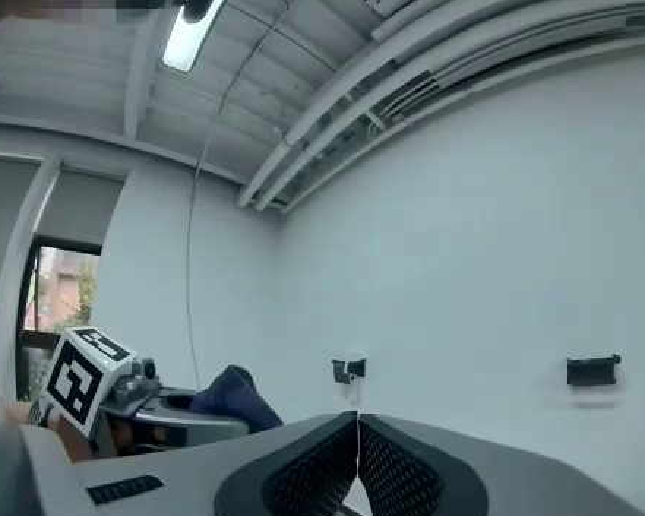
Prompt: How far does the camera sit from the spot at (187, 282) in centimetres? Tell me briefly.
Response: The distance between the lens and the spot at (187, 282) is 171 cm.

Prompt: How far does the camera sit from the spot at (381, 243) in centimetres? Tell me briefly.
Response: The distance between the lens and the spot at (381, 243) is 126 cm.

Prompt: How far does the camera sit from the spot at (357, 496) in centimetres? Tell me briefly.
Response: The distance between the lens and the spot at (357, 496) is 83 cm.

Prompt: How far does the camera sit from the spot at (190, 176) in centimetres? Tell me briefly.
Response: The distance between the lens and the spot at (190, 176) is 199 cm.

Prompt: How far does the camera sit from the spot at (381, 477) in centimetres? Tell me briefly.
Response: The distance between the lens and the spot at (381, 477) is 6 cm.

